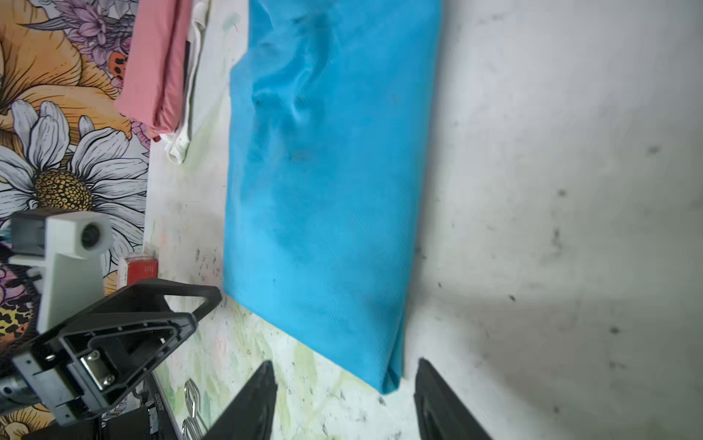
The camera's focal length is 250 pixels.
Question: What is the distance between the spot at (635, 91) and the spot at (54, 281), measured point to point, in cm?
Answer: approximately 33.6 centimeters

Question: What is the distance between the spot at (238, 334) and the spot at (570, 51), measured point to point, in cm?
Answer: approximately 29.4 centimeters

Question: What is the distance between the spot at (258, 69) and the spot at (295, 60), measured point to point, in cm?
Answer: approximately 3.5 centimeters

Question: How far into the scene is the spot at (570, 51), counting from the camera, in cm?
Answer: approximately 8.8 centimeters

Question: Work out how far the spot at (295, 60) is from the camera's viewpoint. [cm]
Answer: approximately 14.9 centimeters

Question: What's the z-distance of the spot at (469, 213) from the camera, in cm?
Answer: approximately 10.8 centimeters

